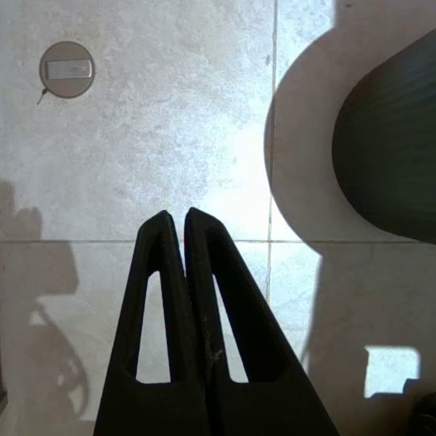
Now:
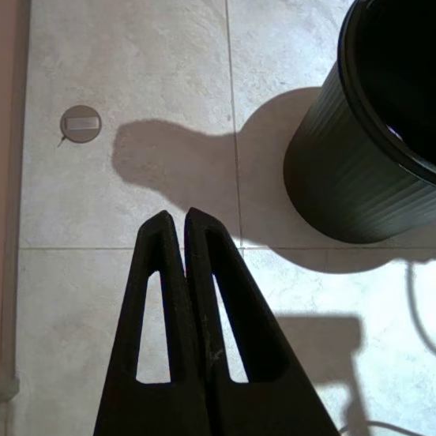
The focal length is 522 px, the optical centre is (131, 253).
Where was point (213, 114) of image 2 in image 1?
[247, 55]
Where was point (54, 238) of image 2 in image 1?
[38, 228]
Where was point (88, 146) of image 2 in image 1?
[78, 103]
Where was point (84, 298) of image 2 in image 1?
[77, 302]
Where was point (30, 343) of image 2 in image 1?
[17, 352]
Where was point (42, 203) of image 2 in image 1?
[21, 183]
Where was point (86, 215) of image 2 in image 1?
[77, 198]
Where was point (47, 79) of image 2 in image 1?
out of view
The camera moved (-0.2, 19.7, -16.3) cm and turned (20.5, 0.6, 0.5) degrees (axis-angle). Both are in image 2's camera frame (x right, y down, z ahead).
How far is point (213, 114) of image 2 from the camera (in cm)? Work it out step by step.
Same point in image 1: (247, 55)
Lens distortion: small
Corrected for the turn = (247, 55) rotated by (-20.5, -0.6, -0.5) degrees = (233, 250)
Disparity in y = 250 - 114 = 136 px
Pixels from centre = 250 - 253 = -3 px
Depth = (focal length · move down - pixels from centre · move ahead) / disparity = (522 · 19.7 - (-3) · (-16.3)) / 136 = (10283.4 - 48.9) / 136 = 10234.5 / 136 = 75.3 cm
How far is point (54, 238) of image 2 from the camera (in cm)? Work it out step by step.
Same point in image 1: (38, 228)
Lens distortion: small
Corrected for the turn = (38, 228) rotated by (-20.5, -0.6, -0.5) degrees = (28, 421)
Disparity in y = 421 - 238 = 183 px
Pixels from centre = 421 - 253 = 168 px
Depth = (focal length · move down - pixels from centre · move ahead) / disparity = (522 · 19.7 - 168 · (-16.3)) / 183 = (10283.4 - (-2738.4)) / 183 = 13021.8 / 183 = 71.2 cm
